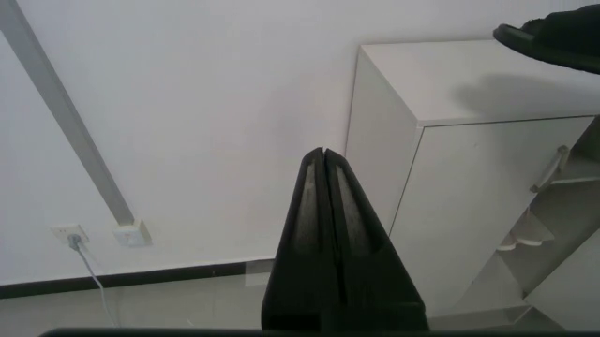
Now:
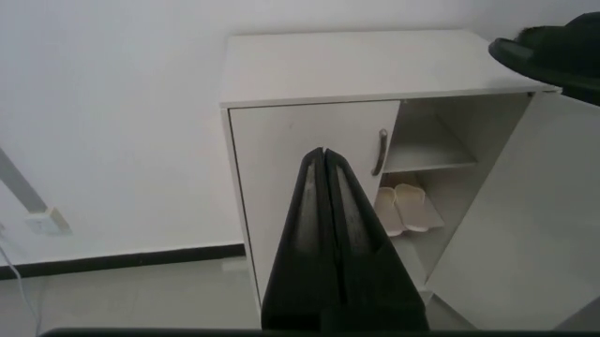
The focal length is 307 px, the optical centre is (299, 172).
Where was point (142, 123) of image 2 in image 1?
[249, 134]
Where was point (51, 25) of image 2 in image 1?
[181, 34]
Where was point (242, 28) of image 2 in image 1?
[375, 34]
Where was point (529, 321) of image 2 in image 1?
out of view
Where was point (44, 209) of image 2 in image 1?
[132, 221]
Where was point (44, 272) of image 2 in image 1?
[120, 283]
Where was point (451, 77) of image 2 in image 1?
out of view
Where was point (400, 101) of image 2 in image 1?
[594, 117]
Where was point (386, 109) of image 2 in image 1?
[575, 125]
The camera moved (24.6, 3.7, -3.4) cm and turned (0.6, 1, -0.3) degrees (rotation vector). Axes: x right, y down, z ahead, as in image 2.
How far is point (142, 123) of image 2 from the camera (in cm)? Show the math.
In image 1: (249, 134)
Lens distortion: small
With the camera's turn undone = (249, 134) rotated by (-0.6, -1, 0.3) degrees = (244, 137)
Disparity in x = 244 − 142 = 102 px
Pixels from centre = 244 − 299 = -55 px
Depth = (focal length × move right − pixels from centre × move ahead) / disparity = (307 × 24.6 − (-55) × (-3.4)) / 102 = (7552.2 − 187) / 102 = 7365.2 / 102 = 72.2 cm
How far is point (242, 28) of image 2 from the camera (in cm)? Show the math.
In image 1: (375, 34)
Lens distortion: small
With the camera's turn undone = (375, 34) rotated by (-0.6, -1, 0.3) degrees = (370, 39)
Disparity in x = 370 − 242 = 128 px
Pixels from centre = 370 − 299 = 71 px
Depth = (focal length × move right − pixels from centre × move ahead) / disparity = (307 × 24.6 − 71 × (-3.4)) / 128 = (7552.2 − (-241.4)) / 128 = 7793.6 / 128 = 60.9 cm
